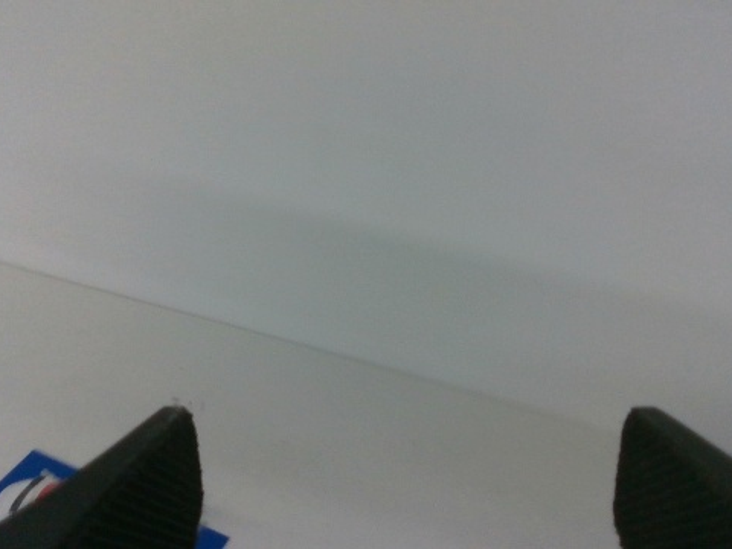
**Which is the closer of the two, the spot at (133, 528) or the spot at (69, 342)?**
spot at (133, 528)

**How distant is the spot at (552, 328) from the spot at (288, 105)? Measure in millimeters.**
334

**does the camera sit more than 360 mm from the spot at (398, 221)**
yes

**Tell me the distance from the viewpoint to the spot at (267, 380). Measure in millimeters.**
714

**Where along the depth axis is the spot at (124, 371), counting from the camera? Measure in millimeters.**
690

**Checking: how far is the spot at (552, 328) from my camera right now? Measure in millimeters.**
686

**the depth at the spot at (288, 105)? Measure in millimeters.**
625

**how far is the spot at (267, 380) from the spot at (124, 371) in real life
Measure in millimeters.**
141

